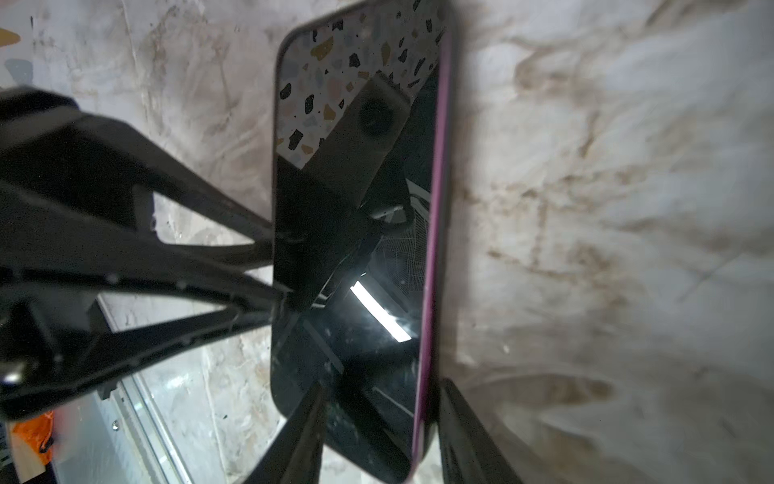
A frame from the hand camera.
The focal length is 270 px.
Q1. Please give the three-axis offset from the jaws to the phone at pixel x=367, y=64.
A1. That's 0.4 cm to the left, 9.6 cm up and 5.1 cm forward.

